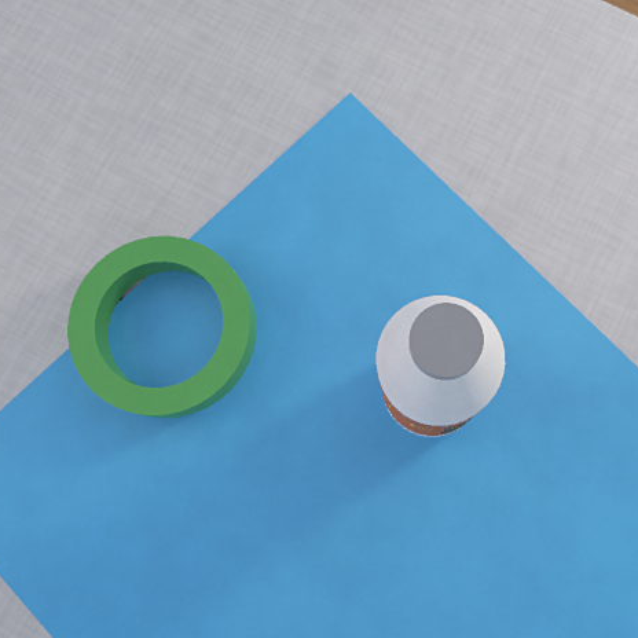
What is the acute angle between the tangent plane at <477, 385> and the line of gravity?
25 degrees
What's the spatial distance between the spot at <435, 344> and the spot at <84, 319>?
26.0 cm
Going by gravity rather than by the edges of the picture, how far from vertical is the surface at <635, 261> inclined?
90 degrees
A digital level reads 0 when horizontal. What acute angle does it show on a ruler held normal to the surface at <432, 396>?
25 degrees
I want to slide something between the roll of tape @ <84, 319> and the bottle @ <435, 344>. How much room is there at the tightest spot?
8.2 cm
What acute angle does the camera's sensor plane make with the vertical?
78 degrees
